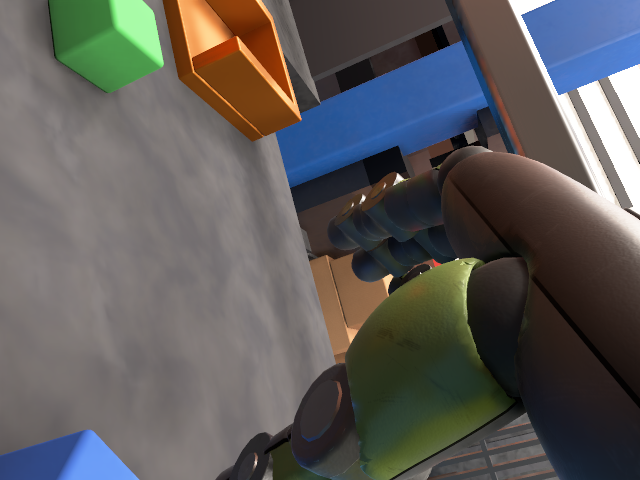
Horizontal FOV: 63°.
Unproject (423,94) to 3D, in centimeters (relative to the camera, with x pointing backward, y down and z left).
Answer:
(-214.6, -59.6, -42.4)

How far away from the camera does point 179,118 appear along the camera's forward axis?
1.368ft

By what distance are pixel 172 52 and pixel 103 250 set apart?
0.24 meters

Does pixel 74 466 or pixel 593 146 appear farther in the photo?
pixel 593 146

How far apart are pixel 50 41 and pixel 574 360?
31.8 centimetres

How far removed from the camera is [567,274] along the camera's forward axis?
0.08 m

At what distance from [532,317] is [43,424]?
0.653ft

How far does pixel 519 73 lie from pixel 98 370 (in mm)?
487

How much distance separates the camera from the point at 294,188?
242.1cm

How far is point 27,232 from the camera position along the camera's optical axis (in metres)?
0.23

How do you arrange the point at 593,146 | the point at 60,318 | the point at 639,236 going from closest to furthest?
the point at 639,236 < the point at 60,318 < the point at 593,146

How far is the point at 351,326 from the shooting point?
9.548 ft

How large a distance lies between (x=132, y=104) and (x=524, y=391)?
33.9cm

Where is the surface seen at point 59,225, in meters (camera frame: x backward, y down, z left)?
(-0.251, -0.007, 0.125)

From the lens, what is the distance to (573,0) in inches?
79.63

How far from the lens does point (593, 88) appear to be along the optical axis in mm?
4013

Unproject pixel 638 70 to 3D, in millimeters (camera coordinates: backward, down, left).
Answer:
(-3933, -1273, -2393)

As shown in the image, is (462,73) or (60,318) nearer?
(60,318)

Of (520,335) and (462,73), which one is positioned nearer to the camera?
(520,335)

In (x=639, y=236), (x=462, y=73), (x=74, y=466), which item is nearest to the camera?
(x=639, y=236)

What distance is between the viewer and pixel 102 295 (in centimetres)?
26.2

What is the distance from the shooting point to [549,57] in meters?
2.01

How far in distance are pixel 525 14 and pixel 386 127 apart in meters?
0.69
